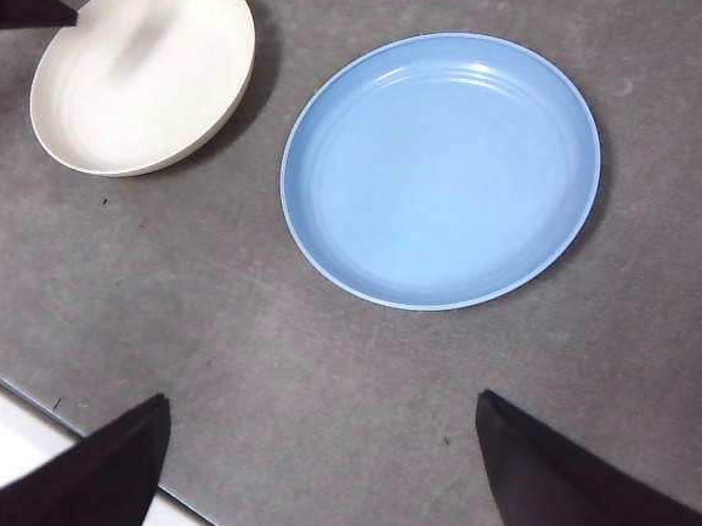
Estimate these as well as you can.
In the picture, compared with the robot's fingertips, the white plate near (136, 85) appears higher.
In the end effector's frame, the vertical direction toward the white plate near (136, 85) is up.
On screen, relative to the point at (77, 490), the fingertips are higher.
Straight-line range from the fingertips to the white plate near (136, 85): 16.7 inches.
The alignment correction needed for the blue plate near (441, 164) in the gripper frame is 3.1 inches right and 0.4 inches up.
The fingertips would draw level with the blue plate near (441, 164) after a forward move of 10.6 inches.
